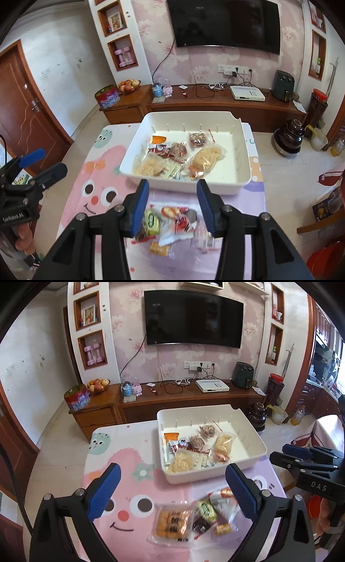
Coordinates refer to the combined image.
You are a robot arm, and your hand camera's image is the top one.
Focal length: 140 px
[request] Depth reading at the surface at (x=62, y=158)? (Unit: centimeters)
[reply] 160
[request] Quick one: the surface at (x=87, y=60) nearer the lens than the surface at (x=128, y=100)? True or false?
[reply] False
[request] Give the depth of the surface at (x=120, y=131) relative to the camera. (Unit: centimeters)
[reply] 58
